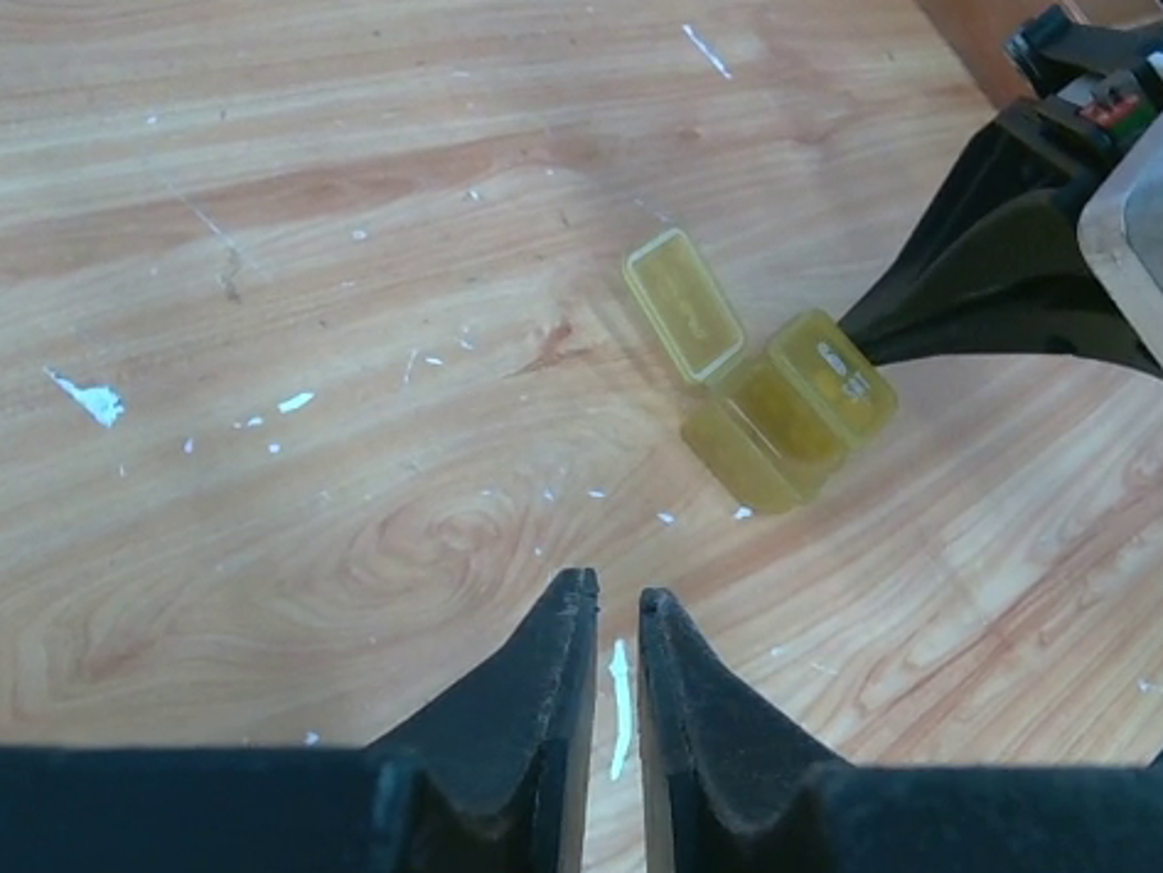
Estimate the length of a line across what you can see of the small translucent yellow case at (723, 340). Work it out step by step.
Actual size: about 8.7 cm
Edge pixels: (641, 247), (836, 469)
Size in pixels = sqrt((836 - 641)^2 + (469 - 247)^2) = 295 px
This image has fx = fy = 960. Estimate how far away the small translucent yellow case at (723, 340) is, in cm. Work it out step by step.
Depth = focal length * actual size / size in pixels = 960 * 8.7 / 295 = 28.3 cm
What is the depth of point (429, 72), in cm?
28.8
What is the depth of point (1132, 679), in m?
0.33
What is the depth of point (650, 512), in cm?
26.2
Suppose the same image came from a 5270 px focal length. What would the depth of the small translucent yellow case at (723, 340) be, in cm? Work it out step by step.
Depth = focal length * actual size / size in pixels = 5270 * 8.7 / 295 = 155.4 cm
